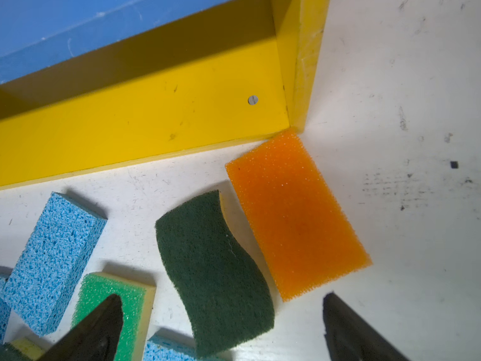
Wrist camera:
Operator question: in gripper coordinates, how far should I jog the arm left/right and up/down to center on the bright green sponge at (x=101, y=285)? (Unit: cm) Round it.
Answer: Left 11 cm and down 8 cm.
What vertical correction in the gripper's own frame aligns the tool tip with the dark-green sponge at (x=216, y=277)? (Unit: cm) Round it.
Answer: Down 5 cm.
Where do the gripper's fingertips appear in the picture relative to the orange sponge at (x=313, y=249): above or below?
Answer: Below.
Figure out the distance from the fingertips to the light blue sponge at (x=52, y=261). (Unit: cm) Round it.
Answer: ~23 cm.
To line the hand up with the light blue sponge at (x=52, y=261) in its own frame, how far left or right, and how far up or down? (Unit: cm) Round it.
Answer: Left 18 cm and down 9 cm.
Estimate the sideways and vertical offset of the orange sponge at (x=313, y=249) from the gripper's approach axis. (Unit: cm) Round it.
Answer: Right 7 cm and down 3 cm.
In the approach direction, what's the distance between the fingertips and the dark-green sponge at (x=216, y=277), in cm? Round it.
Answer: ~6 cm.
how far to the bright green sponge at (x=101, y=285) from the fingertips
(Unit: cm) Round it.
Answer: ~16 cm.
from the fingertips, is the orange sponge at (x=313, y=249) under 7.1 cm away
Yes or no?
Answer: No.
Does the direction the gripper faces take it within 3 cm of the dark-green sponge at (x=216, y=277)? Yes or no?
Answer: No.
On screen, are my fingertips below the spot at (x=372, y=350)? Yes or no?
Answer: No.
